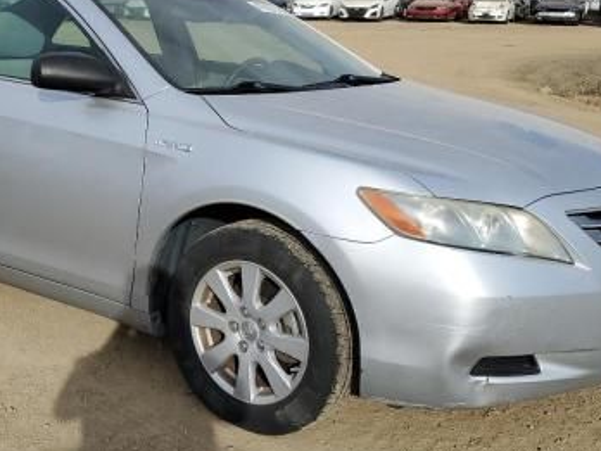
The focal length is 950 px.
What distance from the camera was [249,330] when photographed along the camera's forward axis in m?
3.39

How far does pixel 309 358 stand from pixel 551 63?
20.0 meters

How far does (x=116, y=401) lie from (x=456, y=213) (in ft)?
4.95

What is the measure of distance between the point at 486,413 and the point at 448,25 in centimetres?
3771

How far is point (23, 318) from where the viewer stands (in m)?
4.38

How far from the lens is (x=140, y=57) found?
375cm

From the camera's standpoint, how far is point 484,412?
12.6 feet

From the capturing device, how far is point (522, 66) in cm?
2108

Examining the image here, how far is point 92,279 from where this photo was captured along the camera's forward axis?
3.76 m

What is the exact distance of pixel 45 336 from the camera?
421 cm

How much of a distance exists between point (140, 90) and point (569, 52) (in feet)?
75.4

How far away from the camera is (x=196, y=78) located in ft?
12.6

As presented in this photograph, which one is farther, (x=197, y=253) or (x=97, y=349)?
(x=97, y=349)

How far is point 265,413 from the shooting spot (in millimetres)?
3386

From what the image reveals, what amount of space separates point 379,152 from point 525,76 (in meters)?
16.4

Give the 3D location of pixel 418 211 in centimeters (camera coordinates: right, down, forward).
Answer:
(38, -5, 311)

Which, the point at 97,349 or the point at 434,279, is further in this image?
the point at 97,349

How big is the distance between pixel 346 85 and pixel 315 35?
28.2 inches

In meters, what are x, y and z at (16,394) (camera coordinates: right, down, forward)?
(-1.12, 0.67, 3.66)

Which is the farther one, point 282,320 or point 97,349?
point 97,349

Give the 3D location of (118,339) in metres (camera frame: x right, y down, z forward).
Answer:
(-0.82, 0.52, 4.23)
